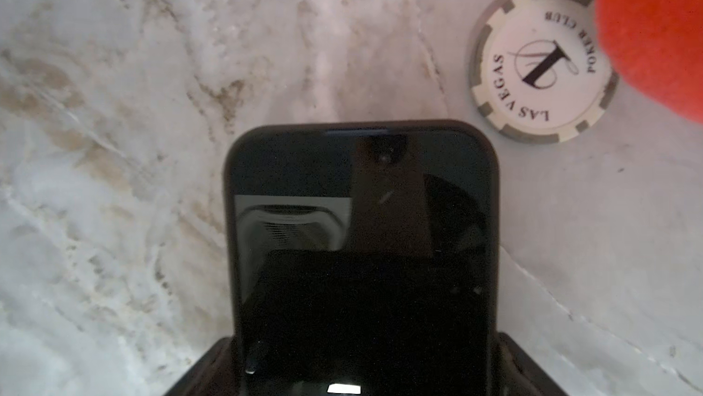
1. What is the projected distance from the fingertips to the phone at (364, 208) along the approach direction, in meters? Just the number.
0.011
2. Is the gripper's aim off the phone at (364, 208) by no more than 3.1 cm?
no
